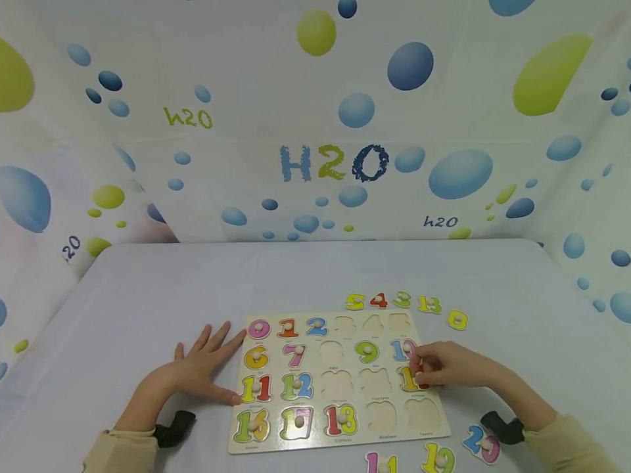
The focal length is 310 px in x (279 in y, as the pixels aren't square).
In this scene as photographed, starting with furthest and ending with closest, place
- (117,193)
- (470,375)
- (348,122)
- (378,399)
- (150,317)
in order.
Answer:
(117,193)
(150,317)
(348,122)
(378,399)
(470,375)

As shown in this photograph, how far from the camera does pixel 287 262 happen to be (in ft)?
2.270

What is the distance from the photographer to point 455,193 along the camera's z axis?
2.143 ft

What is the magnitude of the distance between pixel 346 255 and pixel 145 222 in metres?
0.455

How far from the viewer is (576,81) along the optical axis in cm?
56.7

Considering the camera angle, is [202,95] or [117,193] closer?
[202,95]

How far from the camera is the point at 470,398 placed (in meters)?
0.451

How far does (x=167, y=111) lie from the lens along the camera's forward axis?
0.515m

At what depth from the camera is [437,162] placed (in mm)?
595

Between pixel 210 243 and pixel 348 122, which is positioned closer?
pixel 348 122

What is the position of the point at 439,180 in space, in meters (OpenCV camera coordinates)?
(0.251, -0.124, 0.624)

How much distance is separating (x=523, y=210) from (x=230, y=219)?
27.16 inches

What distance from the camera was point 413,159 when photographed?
0.583 m

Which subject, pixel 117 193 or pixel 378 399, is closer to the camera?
pixel 378 399

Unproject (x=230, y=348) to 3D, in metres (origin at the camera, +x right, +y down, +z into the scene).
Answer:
(-0.132, 0.193, 0.498)

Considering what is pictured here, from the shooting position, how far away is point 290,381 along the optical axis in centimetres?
47.5

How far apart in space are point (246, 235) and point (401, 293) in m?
0.372

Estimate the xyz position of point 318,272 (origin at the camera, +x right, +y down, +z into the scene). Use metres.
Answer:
(0.008, 0.084, 0.661)

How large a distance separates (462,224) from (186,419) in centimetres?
68.4

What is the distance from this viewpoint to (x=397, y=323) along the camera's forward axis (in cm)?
55.7

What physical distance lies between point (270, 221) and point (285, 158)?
0.188 m

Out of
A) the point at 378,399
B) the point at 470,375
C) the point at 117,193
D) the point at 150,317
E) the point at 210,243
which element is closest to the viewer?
the point at 470,375

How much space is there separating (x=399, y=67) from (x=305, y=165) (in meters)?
0.229
